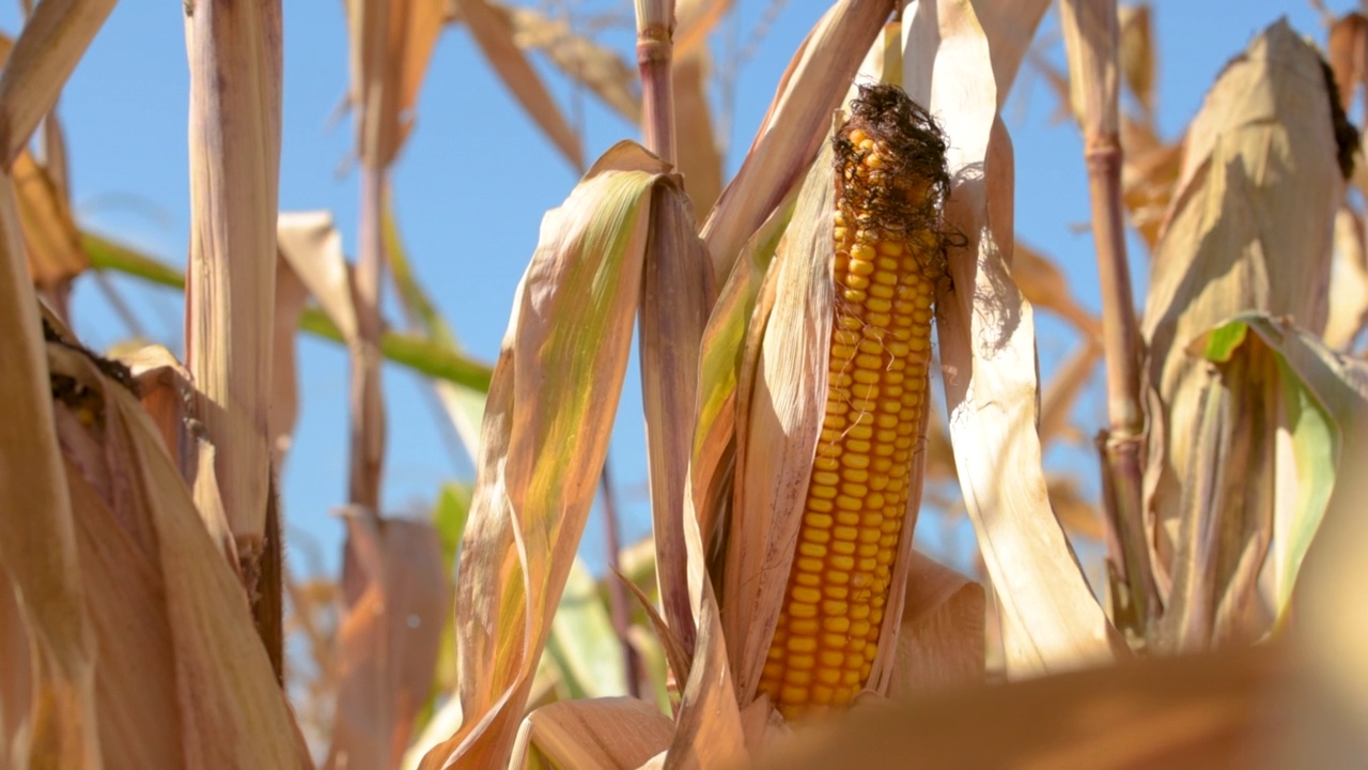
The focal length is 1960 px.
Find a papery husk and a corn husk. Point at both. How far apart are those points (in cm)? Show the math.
Papery husk: at (548, 439), depth ≈ 47.8 cm
Corn husk: at (1214, 279), depth ≈ 63.9 cm
Gap across the image ≈ 21.1 cm
Depth gap = 63.9 − 47.8 = 16.1 cm
Straight-line distance = √(gap across the image² + depth gap²) = √(21.1² + 16.1²) = 26.5 cm
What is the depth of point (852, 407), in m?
0.476
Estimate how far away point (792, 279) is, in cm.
48.4
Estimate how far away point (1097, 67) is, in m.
0.650
